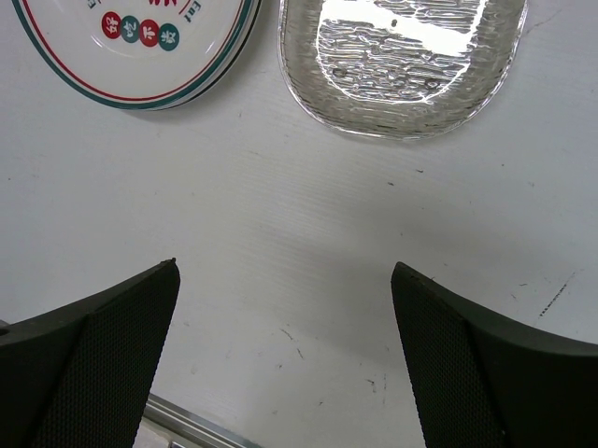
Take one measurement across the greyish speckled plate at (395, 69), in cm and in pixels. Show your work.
True size ≈ 14.9 cm
Edges: (282, 69), (507, 69)
Apparent size = 507 − 282 = 225 px
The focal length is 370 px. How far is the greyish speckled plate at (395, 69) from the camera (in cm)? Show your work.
Distance = focal length × true size / apparent size = 370 × 14.9 / 225 = 24.5 cm
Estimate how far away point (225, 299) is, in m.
0.336
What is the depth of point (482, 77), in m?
0.233
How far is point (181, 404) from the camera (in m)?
0.390
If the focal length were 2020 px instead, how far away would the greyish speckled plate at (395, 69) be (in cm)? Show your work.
Distance = focal length × true size / apparent size = 2020 × 14.9 / 225 = 133.8 cm
